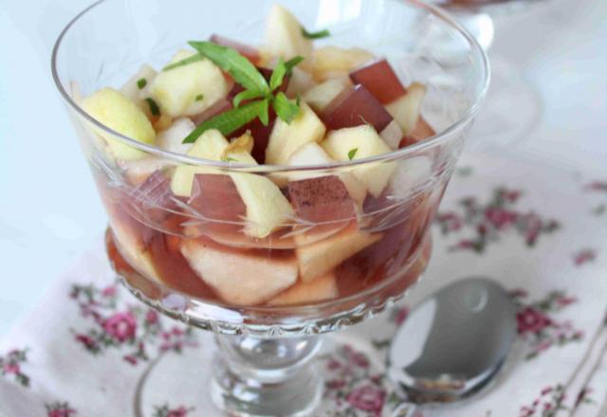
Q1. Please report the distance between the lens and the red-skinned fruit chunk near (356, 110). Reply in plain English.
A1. Approximately 0.320 m.

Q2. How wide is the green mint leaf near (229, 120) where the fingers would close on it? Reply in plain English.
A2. It's about 0.005 m across.

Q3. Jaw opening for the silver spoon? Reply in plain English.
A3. 0.029 m or so.

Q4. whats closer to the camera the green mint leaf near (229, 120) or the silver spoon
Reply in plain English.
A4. The green mint leaf, by the look of it.

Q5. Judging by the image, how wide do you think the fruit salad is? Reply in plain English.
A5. 0.080 m, roughly.

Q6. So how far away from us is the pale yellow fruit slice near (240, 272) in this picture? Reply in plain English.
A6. It's roughly 0.309 m from the lens.

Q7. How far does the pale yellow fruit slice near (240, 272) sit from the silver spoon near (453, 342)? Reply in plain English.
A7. Looks like 0.091 m.

